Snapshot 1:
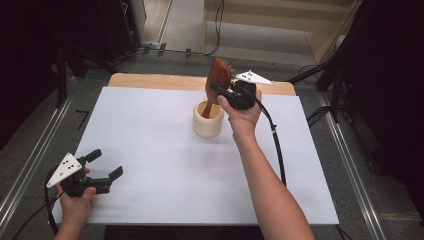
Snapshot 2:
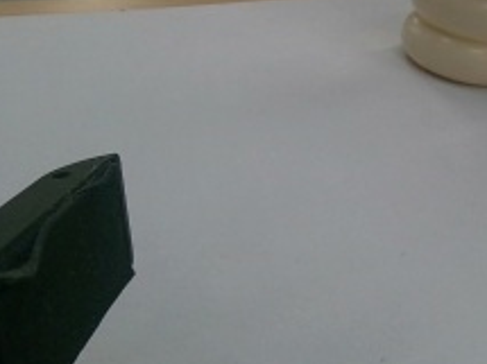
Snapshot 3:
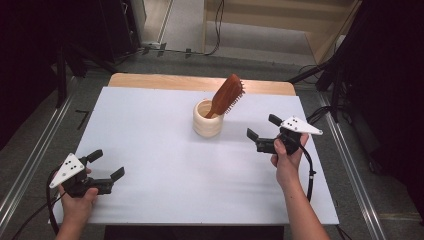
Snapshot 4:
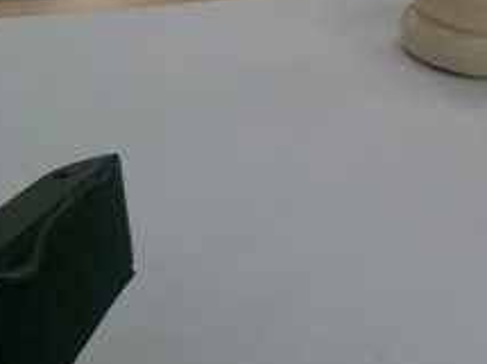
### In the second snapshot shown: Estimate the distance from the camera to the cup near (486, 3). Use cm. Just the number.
30.5

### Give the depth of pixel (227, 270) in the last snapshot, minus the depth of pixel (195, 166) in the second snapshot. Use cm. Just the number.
-5.5

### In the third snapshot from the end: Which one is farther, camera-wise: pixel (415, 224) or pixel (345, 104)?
pixel (345, 104)

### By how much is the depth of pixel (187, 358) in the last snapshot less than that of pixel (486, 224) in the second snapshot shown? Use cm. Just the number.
5.6

